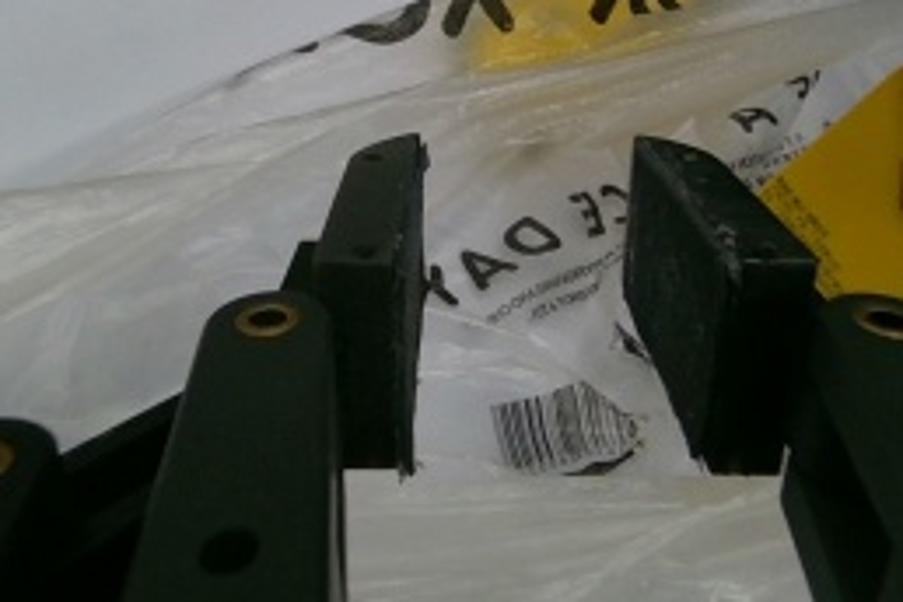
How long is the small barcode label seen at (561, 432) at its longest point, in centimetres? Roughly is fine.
The actual length of the small barcode label seen at (561, 432) is close to 4cm.
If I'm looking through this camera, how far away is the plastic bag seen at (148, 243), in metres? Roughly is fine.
In camera coordinates, the plastic bag seen at (148, 243) has a depth of 0.19m.
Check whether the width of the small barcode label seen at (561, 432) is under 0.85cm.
No.
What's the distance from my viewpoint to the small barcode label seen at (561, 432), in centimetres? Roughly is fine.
In camera coordinates, the small barcode label seen at (561, 432) has a depth of 19cm.
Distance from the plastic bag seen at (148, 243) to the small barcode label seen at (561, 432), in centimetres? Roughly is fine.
In the real scene, the small barcode label seen at (561, 432) and the plastic bag seen at (148, 243) are separated by 11cm, point to point.
